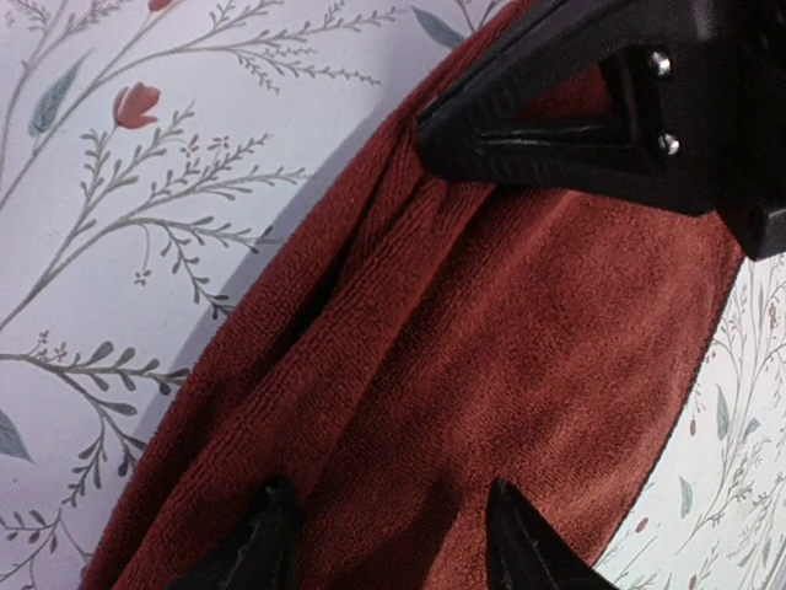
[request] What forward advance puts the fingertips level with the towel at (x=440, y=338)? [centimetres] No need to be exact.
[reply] 3 cm
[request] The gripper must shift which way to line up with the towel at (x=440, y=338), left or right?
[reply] right
